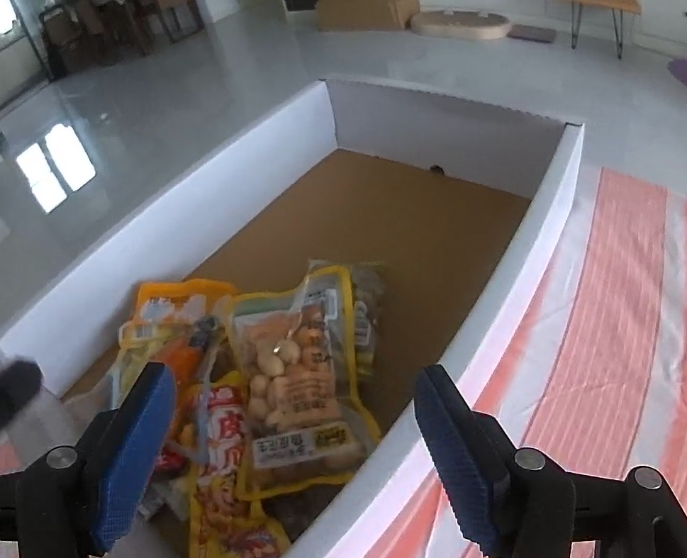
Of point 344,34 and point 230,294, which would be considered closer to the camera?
point 230,294

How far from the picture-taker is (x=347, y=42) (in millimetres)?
2485

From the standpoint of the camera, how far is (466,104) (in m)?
0.35

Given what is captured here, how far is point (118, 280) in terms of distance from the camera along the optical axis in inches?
11.99

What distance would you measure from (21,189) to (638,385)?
307.5 centimetres

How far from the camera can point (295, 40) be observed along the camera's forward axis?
2733 millimetres

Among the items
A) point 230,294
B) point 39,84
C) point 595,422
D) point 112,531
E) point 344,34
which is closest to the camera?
point 112,531

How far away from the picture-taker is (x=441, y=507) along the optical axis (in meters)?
0.23

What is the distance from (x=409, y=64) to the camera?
2.10 m

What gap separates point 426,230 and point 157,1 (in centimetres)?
415.7

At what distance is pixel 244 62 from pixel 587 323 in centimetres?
289.9

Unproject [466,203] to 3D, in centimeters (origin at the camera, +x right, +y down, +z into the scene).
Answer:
(10.9, -6.5, 37.8)

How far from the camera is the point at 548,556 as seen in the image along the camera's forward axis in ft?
0.17

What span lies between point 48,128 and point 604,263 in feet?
12.45

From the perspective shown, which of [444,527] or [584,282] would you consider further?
[584,282]

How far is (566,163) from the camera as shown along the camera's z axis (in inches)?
10.32

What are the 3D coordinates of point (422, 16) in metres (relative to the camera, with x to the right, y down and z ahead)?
(0.545, -1.638, 2.428)

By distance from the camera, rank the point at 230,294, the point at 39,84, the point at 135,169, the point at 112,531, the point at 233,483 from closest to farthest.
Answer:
1. the point at 112,531
2. the point at 233,483
3. the point at 230,294
4. the point at 135,169
5. the point at 39,84

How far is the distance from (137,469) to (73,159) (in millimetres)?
2815

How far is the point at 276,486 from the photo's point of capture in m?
0.19

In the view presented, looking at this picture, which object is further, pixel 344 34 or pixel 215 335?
pixel 344 34

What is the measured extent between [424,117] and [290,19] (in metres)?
3.44

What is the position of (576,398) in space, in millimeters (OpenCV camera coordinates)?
(153, 78, 251)
